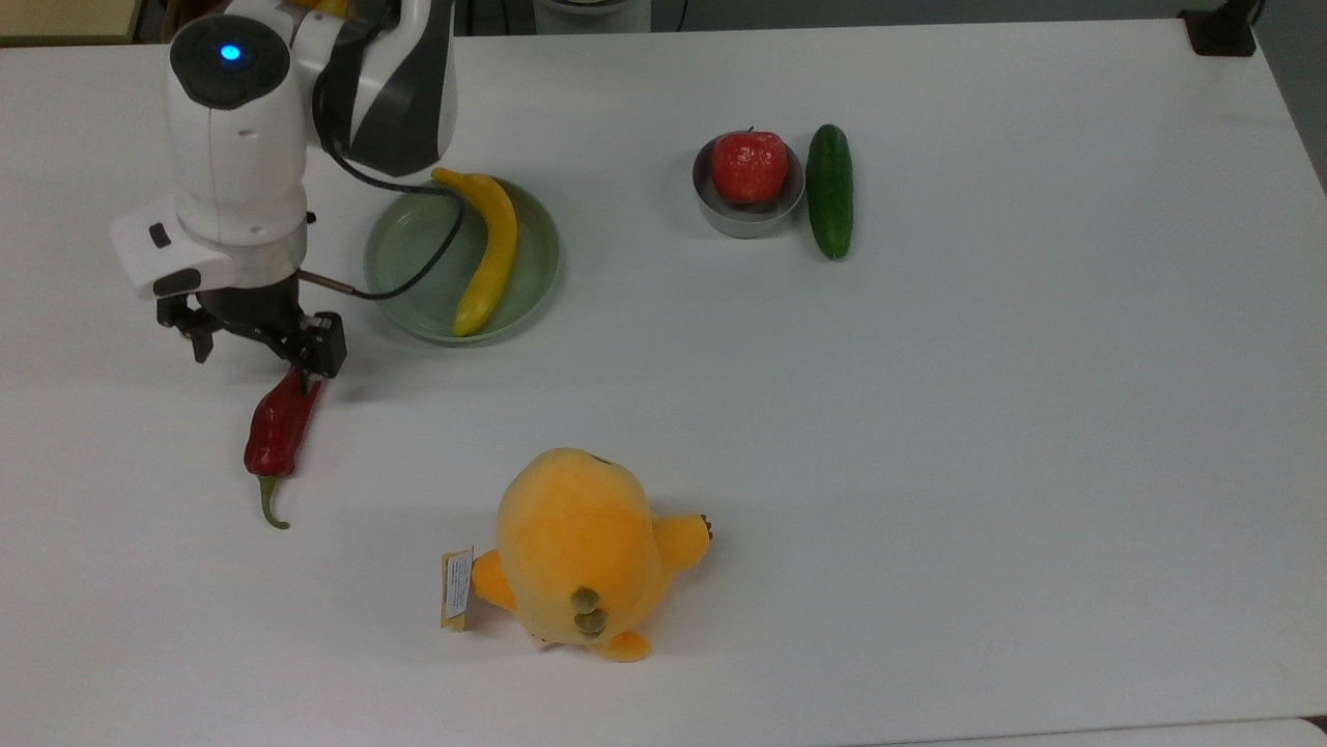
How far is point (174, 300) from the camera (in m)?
0.755
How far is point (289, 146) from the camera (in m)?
0.605
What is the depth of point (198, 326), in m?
0.770
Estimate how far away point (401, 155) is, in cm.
67.0
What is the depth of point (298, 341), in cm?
78.9
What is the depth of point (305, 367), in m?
0.797
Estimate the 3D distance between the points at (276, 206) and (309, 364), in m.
0.196
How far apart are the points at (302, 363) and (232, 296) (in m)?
0.109
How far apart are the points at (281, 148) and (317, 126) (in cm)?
6.9
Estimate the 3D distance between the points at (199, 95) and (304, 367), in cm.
29.2
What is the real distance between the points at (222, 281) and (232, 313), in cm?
5.2
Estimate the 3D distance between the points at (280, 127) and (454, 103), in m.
0.140
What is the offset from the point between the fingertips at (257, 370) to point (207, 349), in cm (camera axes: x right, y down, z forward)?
-3.8, -1.9, -1.4
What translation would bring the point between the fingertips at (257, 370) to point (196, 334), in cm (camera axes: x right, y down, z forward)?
-3.1, -3.1, -4.8
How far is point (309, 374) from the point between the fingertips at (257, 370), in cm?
6.7
